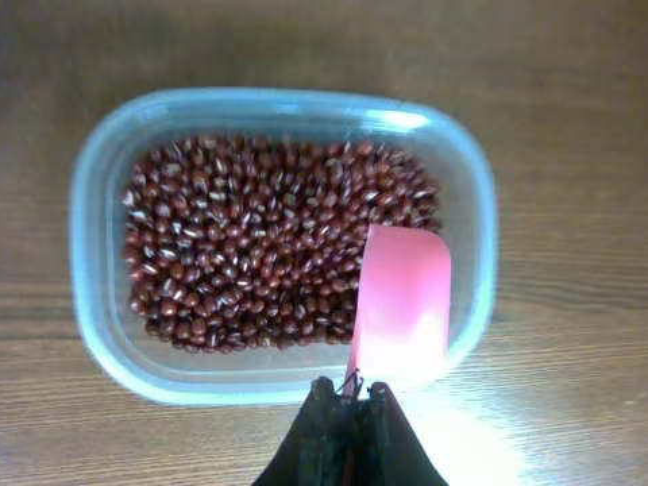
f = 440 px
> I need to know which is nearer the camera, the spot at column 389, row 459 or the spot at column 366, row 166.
spot at column 389, row 459
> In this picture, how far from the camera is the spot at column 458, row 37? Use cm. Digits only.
25.1
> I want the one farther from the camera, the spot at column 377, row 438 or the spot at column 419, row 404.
spot at column 419, row 404
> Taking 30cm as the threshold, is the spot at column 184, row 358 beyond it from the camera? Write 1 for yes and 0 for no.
0
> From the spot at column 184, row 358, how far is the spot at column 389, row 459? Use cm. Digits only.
13.7
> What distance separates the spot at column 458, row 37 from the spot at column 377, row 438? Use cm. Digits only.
24.9
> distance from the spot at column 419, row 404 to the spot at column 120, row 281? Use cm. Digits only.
17.7
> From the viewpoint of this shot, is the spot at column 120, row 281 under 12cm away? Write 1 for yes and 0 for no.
0
